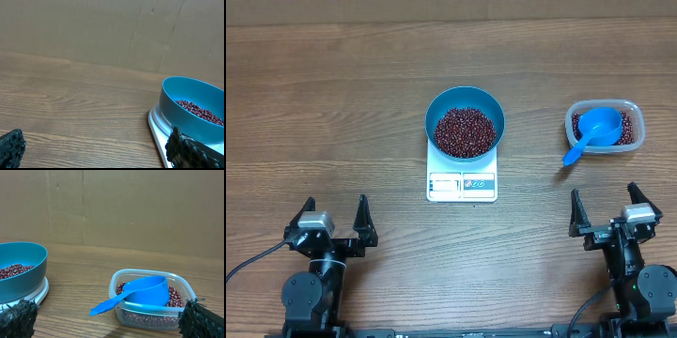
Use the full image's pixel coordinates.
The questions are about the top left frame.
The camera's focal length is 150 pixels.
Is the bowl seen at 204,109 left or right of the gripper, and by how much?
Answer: Right: 24.9 centimeters.
